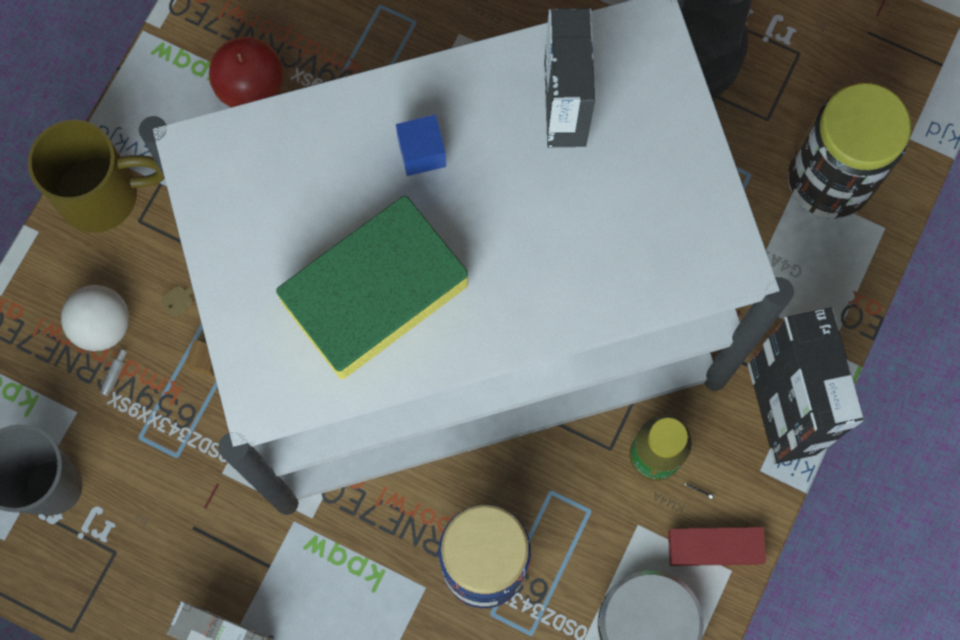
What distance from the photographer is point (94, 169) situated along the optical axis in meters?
1.357

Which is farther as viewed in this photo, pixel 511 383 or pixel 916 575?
pixel 916 575

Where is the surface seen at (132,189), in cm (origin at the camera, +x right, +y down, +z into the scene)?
(-30.9, -11.6, 133.8)

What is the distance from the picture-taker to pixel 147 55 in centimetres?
138.9

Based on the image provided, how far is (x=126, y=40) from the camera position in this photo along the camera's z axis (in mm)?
2261

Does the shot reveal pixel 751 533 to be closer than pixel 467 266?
No

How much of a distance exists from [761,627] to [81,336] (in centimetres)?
113.0

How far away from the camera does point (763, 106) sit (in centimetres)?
137.7

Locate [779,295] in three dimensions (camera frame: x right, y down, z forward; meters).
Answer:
(0.205, -0.017, 1.031)

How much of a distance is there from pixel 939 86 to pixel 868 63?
6.8 centimetres

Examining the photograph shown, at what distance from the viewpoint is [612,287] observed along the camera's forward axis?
103.2 centimetres

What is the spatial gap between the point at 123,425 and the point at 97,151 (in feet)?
0.812

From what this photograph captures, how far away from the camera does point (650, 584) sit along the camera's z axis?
123.5 centimetres

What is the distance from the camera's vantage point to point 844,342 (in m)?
1.322

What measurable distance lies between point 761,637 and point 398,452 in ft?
3.086

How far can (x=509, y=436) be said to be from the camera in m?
1.288

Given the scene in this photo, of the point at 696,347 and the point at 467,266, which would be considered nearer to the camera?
the point at 467,266

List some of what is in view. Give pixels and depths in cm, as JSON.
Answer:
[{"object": "bottle", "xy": [660, 448], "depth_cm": 120.5}, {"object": "sponge", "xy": [373, 287], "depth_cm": 100.0}]
